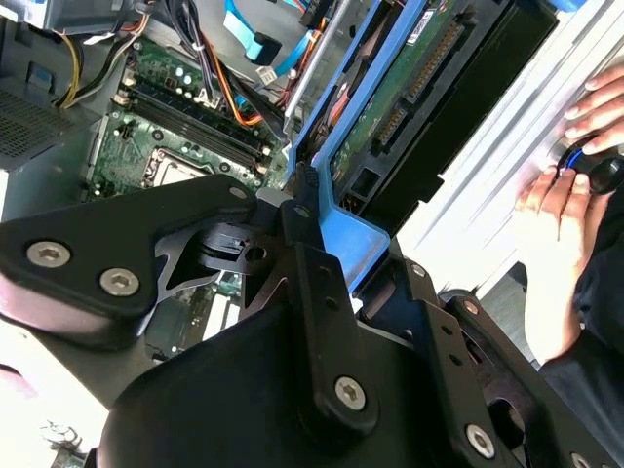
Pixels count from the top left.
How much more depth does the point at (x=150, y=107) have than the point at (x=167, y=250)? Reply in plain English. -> About 287 mm.
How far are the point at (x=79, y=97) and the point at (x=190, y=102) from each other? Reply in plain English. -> ~106 mm
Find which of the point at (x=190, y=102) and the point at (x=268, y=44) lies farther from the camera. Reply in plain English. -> The point at (x=190, y=102).
